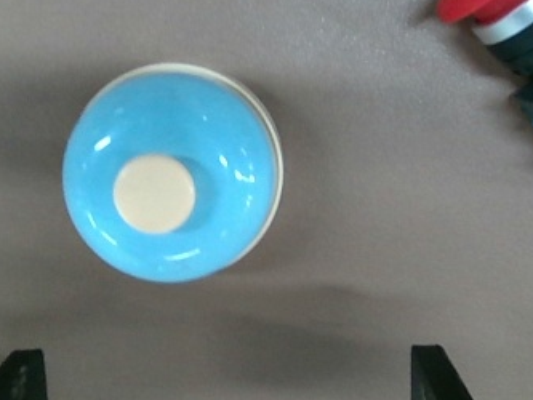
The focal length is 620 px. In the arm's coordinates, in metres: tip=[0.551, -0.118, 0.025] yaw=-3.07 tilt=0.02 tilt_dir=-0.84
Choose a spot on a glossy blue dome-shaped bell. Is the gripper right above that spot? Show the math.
Glossy blue dome-shaped bell: pixel (172, 162)
Spot straight below the gripper: (235, 314)
Offset right in the image ≈ -0.012 m
Offset up in the image ≈ 0.054 m
Image right, in the arm's axes = (cos(yaw), sin(yaw)) = (cos(-3.07), sin(-3.07)) = (-0.997, -0.072)
Image up, in the arm's axes = (-sin(yaw), cos(yaw)) = (0.072, -0.997)
Move = offset right × image right + offset up × image up = -0.012 × (-0.997, -0.072) + 0.054 × (0.072, -0.997) = (0.016, -0.053) m
Goal = tip + move = (0.551, -0.118) + (0.016, -0.053) = (0.567, -0.171) m
Length of the move = √(0.016² + (-0.053)²) = 0.055 m
Lined up (within 0.02 m)? 0.055 ≥ 0.02, so no
